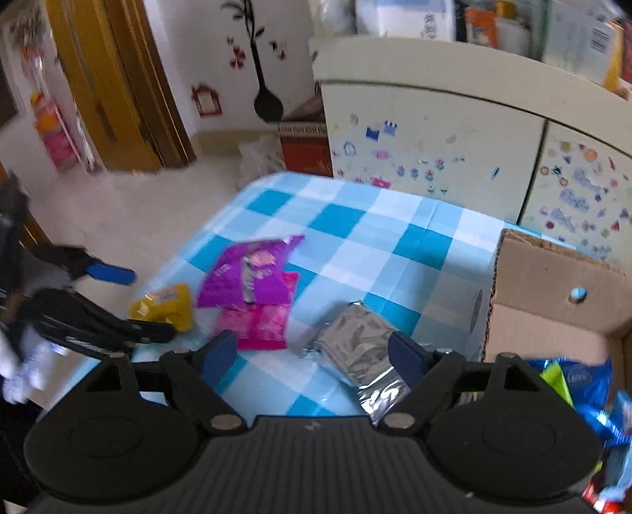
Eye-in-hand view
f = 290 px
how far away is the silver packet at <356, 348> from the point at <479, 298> Approx. 10.8 centimetres.
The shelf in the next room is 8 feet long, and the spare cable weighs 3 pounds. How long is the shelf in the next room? The shelf in the next room is 8 feet long.
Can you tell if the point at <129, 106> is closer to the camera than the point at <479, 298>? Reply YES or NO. NO.
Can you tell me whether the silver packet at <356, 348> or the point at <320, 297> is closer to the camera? The silver packet at <356, 348>.
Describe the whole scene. A table covered with a blue and white checked cloth holds purple, pink, yellow and silver packets, with an open cardboard box of more packets on the right. Black gripper parts are in the foreground, and another black device is at the left. Behind the table are white cabinet panels covered in small stickers, a wall with a dark spoon-shaped decoration, and a brown door.
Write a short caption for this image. Colourful packets on a checked tablecloth in front of a black gripper.
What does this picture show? A black gripper reaches over a table with a blue and white checked cloth, where several colourful packets lie beside an open cardboard box.
